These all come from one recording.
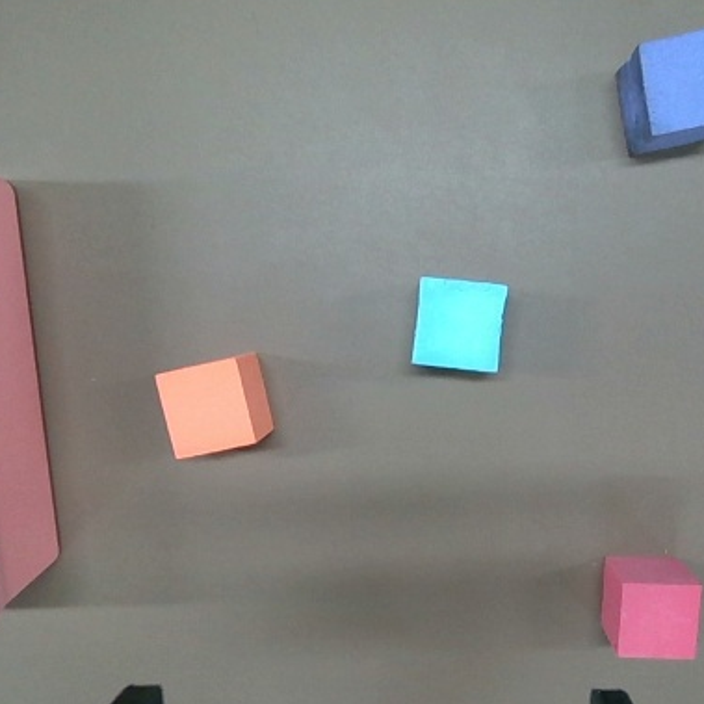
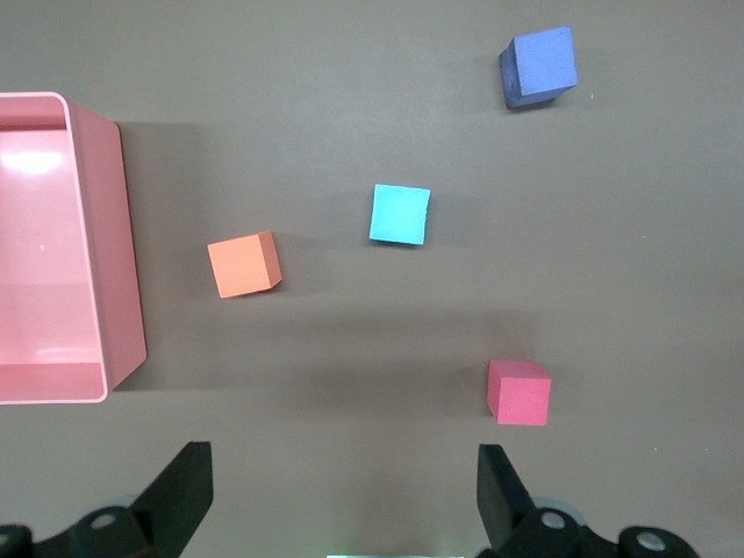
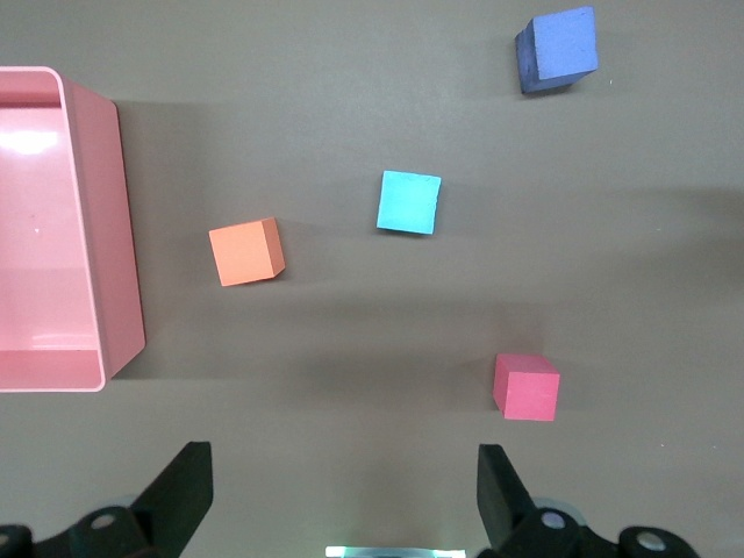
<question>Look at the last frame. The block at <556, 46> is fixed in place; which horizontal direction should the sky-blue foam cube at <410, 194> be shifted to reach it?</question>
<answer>right</answer>
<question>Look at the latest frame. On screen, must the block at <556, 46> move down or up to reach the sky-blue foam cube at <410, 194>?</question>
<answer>down</answer>
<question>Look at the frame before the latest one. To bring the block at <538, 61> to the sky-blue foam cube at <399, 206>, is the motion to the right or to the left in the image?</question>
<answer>left</answer>
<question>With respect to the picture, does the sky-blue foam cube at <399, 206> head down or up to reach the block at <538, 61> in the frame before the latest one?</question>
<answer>up</answer>
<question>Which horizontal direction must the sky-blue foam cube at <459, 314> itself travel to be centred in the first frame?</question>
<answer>left</answer>
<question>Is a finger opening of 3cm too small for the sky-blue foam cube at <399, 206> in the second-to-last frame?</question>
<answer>yes</answer>
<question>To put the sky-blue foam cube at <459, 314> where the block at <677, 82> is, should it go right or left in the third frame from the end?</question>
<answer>right</answer>
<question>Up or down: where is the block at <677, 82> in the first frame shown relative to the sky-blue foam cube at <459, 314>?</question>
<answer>up</answer>
